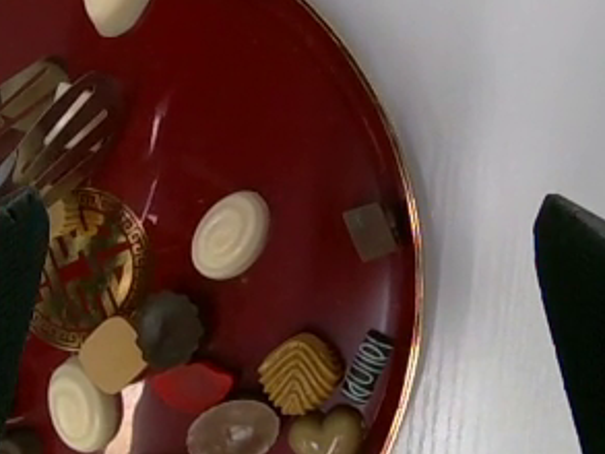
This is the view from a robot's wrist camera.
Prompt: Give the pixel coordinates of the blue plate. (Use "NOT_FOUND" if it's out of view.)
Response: NOT_FOUND

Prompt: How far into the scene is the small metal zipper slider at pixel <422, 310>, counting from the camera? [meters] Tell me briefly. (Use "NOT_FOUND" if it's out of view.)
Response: NOT_FOUND

Prompt: depth from camera for the round dark-red plate at pixel <259, 89>
[meters] Use a full sentence. (Use "NOT_FOUND" if it's out of view.)
Response: In camera coordinates, the round dark-red plate at pixel <259, 89> has a depth of 0.333 m.

